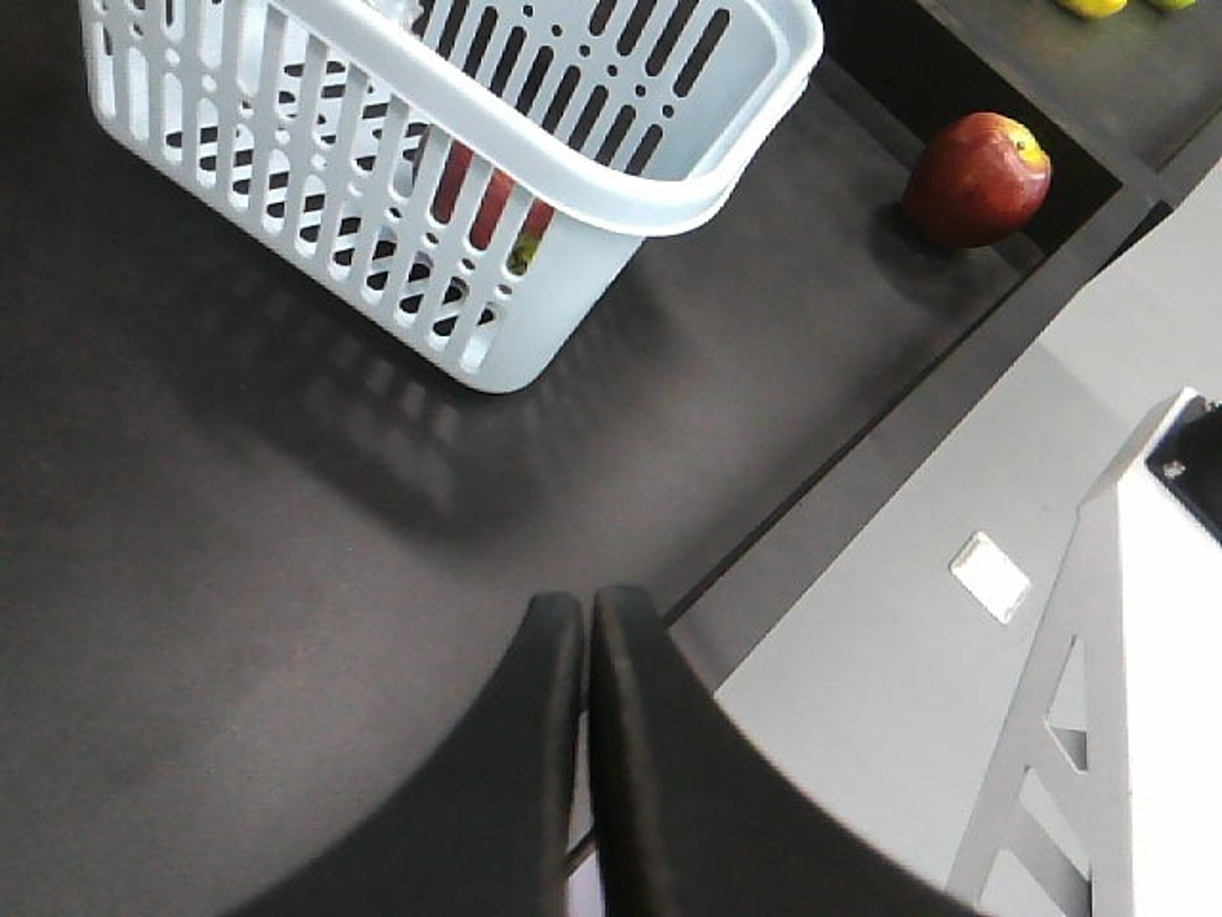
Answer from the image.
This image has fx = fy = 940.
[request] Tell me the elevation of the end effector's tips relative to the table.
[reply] 21.4cm
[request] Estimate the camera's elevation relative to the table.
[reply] 32.1cm
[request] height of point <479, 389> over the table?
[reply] 0.0cm
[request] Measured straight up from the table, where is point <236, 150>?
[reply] 4.8cm
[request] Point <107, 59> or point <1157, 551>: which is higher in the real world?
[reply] Point <1157, 551>
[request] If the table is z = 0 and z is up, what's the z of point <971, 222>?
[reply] 3.6cm
